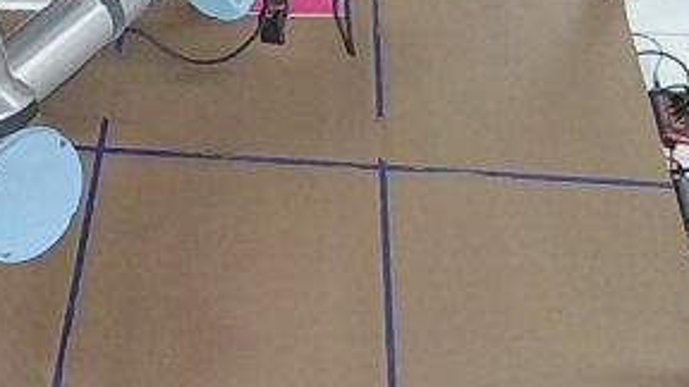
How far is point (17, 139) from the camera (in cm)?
70.5
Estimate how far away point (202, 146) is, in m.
1.259
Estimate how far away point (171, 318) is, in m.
1.105
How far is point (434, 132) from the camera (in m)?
1.274
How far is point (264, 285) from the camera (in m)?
1.128
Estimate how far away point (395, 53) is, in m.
1.368
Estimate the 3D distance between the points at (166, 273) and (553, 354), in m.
0.490
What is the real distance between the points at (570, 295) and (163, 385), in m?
0.527
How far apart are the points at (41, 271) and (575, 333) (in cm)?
67.7
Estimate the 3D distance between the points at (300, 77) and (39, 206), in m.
0.686
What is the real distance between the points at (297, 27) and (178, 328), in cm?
55.0
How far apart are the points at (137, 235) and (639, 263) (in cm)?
65.8
